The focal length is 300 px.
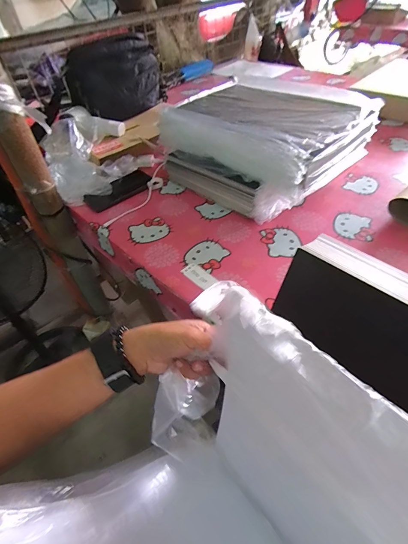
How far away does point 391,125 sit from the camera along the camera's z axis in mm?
879

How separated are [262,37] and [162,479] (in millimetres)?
1849

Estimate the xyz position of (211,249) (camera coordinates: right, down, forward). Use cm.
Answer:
(1.4, -4.2, 57.6)

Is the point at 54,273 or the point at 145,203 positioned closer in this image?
the point at 145,203

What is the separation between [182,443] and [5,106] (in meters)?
0.622

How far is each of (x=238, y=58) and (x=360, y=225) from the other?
1341 millimetres

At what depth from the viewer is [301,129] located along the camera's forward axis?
591mm

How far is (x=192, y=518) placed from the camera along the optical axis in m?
0.324

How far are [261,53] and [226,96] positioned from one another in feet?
3.429

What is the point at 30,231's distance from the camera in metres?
1.260

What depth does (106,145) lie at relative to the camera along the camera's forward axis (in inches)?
29.36

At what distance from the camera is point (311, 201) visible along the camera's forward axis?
0.657m

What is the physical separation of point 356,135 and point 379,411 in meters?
0.578

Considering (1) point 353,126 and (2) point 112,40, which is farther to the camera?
(2) point 112,40

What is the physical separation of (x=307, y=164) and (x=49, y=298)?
123.6 cm

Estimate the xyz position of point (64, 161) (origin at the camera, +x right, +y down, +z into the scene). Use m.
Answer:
(-0.325, -0.258, 0.710)

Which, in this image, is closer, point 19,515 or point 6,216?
point 19,515

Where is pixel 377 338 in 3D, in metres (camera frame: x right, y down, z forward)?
(0.188, 0.072, 0.330)

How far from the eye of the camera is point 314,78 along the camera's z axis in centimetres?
124.8

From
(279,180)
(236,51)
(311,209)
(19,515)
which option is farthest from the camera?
(236,51)

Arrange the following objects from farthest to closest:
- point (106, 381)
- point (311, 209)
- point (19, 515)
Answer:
point (311, 209) → point (106, 381) → point (19, 515)

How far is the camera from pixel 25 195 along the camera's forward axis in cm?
64.0

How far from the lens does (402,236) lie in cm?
55.4
